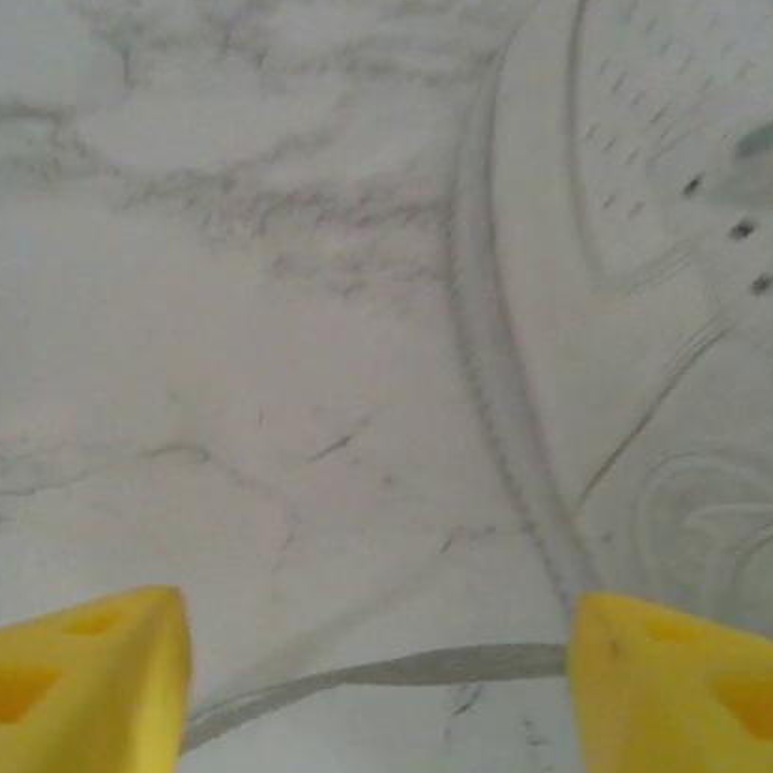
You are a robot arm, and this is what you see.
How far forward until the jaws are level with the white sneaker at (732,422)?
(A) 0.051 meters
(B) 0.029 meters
(A)
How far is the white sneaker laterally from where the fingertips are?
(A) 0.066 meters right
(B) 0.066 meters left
(A)
